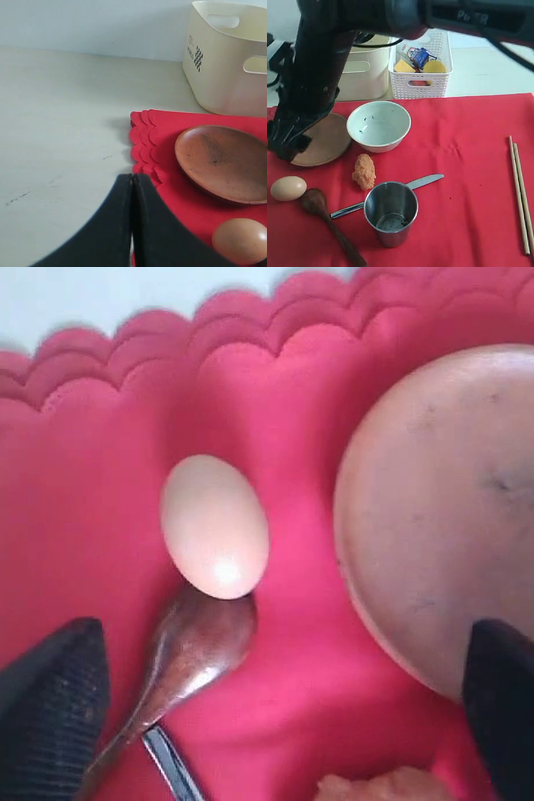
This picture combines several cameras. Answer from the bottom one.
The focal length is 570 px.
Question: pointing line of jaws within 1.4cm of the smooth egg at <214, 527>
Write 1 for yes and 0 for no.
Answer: 0

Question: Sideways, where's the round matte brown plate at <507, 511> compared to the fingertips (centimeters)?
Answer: 9.4 to the right

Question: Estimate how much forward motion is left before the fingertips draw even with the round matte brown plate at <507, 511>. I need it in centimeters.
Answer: 12.3

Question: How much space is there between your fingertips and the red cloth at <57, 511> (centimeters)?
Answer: 17.0

